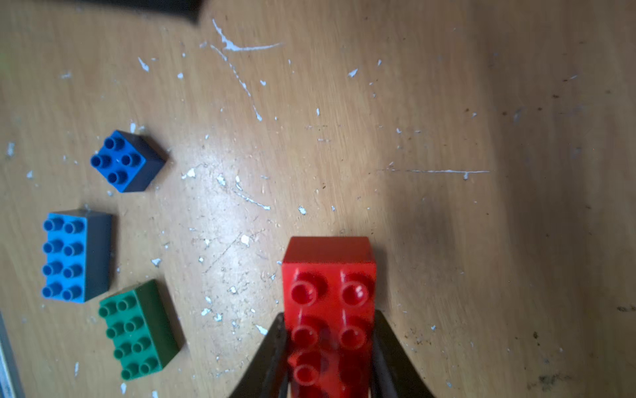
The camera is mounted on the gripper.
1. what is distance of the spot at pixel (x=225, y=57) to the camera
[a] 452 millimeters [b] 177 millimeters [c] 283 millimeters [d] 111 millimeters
[b]
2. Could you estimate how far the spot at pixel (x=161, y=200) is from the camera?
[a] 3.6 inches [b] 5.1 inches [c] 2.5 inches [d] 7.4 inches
[d]
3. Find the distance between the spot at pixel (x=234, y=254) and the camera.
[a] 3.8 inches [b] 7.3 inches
[b]
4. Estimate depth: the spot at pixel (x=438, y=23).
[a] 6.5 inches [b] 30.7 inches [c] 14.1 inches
[a]
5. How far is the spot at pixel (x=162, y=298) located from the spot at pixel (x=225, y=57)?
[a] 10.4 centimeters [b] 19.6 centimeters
[b]
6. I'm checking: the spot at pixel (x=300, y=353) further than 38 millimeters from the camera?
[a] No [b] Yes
[b]
